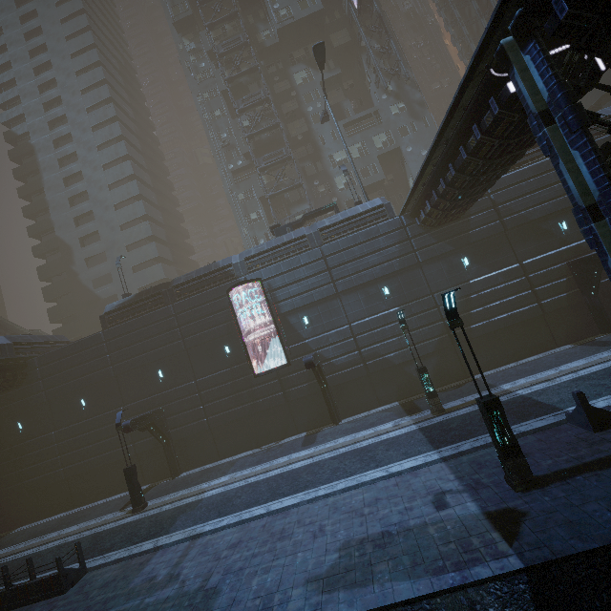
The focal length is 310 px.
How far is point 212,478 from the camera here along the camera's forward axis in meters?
18.4

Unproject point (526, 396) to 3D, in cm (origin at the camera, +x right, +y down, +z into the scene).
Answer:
(1016, 419, 1404)

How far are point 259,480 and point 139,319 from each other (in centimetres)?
1513

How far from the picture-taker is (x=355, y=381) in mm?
21156

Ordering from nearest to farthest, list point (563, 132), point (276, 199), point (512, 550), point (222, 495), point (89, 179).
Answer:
1. point (512, 550)
2. point (563, 132)
3. point (222, 495)
4. point (276, 199)
5. point (89, 179)

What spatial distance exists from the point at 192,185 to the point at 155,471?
65925 millimetres

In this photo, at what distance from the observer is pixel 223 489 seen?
1603cm

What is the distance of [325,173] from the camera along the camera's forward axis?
123 feet

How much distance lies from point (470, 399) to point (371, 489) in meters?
8.44

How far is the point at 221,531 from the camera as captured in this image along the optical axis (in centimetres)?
1180

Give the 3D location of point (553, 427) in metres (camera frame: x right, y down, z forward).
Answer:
(8.70, 4.27, 10.73)

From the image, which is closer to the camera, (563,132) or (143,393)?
(563,132)

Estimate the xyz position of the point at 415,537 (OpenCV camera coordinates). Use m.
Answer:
(2.86, 6.01, 7.93)

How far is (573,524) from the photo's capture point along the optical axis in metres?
6.65

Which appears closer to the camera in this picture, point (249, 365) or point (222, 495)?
point (222, 495)

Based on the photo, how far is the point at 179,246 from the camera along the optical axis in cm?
4659

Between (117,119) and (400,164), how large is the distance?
3914 centimetres

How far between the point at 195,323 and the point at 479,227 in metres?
21.3

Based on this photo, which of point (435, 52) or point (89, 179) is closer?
point (89, 179)

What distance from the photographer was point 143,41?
262 ft

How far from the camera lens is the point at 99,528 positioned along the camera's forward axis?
663 inches

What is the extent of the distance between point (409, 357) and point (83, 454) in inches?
985

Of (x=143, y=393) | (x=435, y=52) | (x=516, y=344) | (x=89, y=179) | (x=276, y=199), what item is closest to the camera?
(x=516, y=344)
